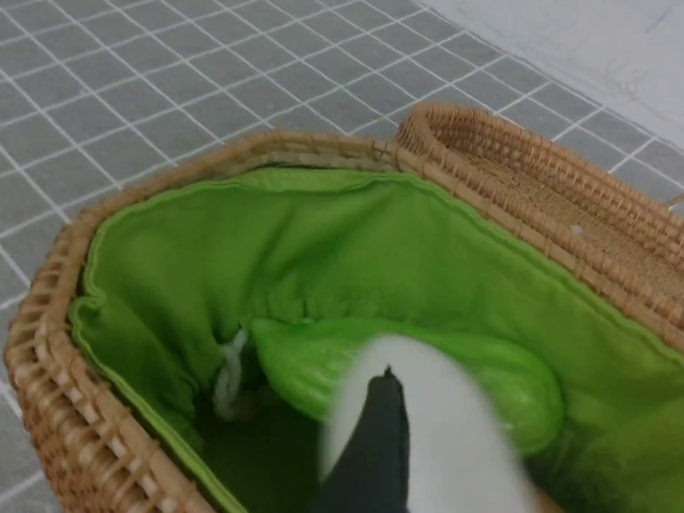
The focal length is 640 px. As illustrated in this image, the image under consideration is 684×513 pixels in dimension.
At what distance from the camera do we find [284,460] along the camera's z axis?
28.2cm

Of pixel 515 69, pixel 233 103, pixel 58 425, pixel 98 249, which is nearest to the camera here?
pixel 58 425

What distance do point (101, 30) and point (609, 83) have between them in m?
0.420

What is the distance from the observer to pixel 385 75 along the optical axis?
1.778 ft

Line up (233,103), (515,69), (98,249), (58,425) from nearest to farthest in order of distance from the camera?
(58,425) → (98,249) → (233,103) → (515,69)

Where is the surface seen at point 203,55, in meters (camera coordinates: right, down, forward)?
(-0.113, -0.163, 0.529)

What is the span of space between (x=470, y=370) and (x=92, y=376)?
0.134m

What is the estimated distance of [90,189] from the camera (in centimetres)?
40.7

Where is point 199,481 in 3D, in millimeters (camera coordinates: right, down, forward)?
(-36, 58, 165)

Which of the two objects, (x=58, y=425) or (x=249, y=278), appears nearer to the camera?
(x=58, y=425)

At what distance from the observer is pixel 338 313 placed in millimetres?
292

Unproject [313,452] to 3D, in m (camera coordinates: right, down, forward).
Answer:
(-0.013, 0.087, 0.285)

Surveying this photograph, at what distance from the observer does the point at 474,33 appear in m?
0.611

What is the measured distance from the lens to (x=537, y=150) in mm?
386

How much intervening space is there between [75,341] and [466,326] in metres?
0.154

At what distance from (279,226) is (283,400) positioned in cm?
7.4

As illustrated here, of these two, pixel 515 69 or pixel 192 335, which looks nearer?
pixel 192 335

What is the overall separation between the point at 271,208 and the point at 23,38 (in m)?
0.371

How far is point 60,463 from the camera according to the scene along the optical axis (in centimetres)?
19.1

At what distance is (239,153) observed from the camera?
0.827ft

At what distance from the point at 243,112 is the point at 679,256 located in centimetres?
30.8

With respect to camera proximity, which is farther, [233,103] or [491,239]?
[233,103]

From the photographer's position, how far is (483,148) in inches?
15.46
